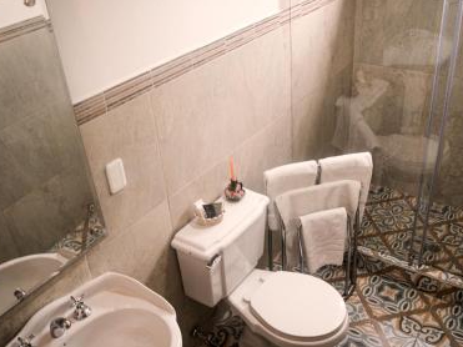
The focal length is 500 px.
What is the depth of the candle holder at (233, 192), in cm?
213.9
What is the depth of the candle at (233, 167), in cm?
215.0
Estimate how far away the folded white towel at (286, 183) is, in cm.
229.1
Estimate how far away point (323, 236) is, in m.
2.438
